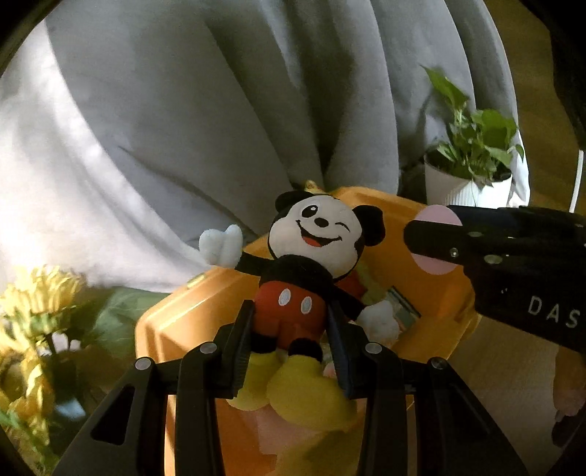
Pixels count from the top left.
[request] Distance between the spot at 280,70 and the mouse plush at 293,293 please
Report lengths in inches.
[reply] Close to 8.1 in.
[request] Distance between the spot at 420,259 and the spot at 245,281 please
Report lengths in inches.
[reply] Close to 6.2 in.
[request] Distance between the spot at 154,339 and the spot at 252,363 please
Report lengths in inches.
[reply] Close to 5.1 in.
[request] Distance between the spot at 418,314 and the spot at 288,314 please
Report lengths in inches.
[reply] Close to 7.4 in.
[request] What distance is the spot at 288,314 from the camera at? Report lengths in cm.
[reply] It's roughly 9.7 cm from the lens.
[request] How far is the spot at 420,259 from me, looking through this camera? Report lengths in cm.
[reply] Roughly 11.3 cm.
